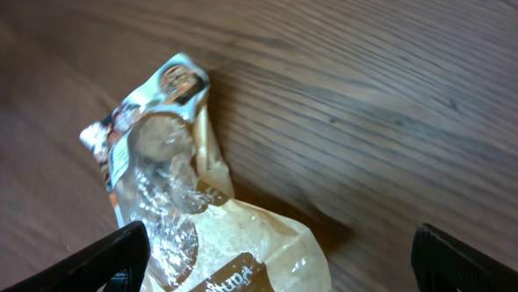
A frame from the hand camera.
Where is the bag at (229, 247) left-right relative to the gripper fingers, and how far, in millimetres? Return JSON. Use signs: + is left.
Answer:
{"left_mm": 32}
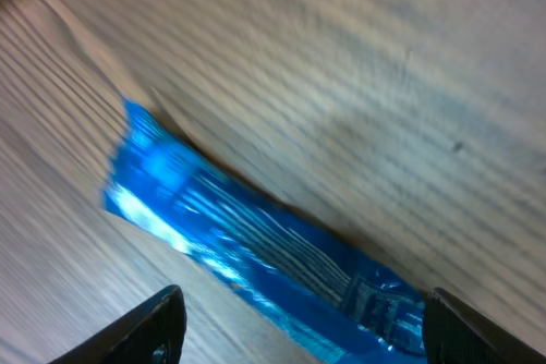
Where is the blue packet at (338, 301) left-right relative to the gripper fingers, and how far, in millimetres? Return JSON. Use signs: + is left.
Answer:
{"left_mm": -18}
